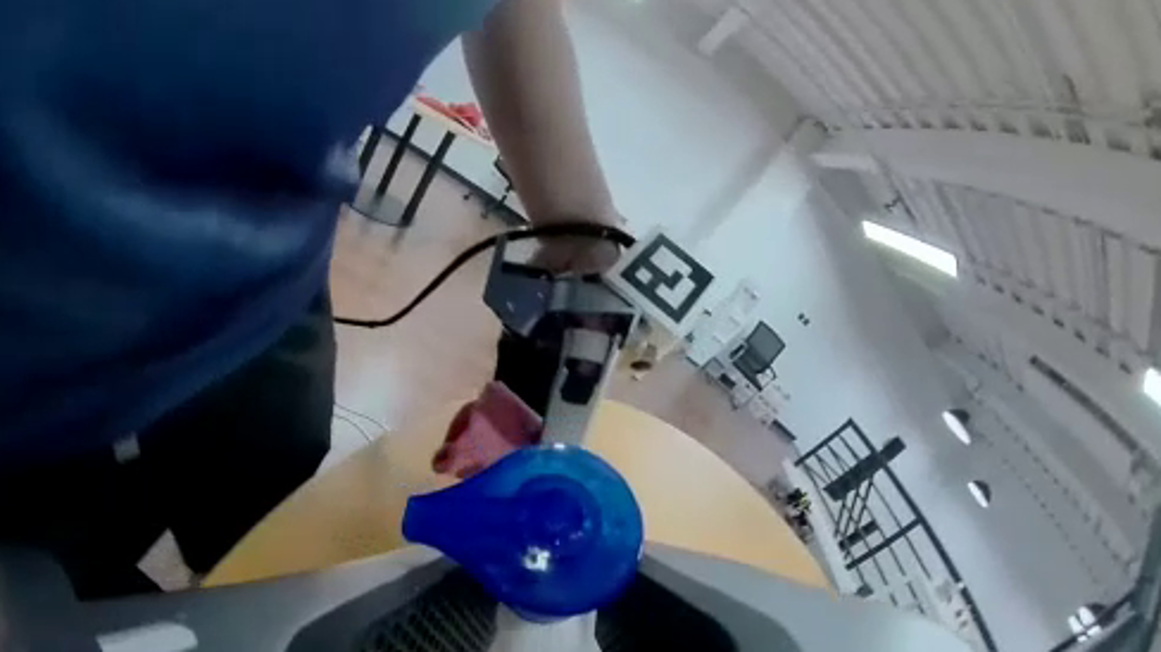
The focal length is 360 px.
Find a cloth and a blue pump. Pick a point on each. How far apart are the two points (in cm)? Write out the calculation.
Cloth: at (491, 427), depth ≈ 23.0 cm
Blue pump: at (529, 529), depth ≈ 7.5 cm
Gap across the image ≈ 3.5 cm
Depth gap = 23.0 − 7.5 = 15.5 cm
Distance = √(gap across the image² + depth gap²) = √(3.5² + 15.5²) = 15.9 cm
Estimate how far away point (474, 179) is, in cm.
383.2
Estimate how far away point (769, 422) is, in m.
4.480
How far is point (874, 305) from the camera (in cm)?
367.3
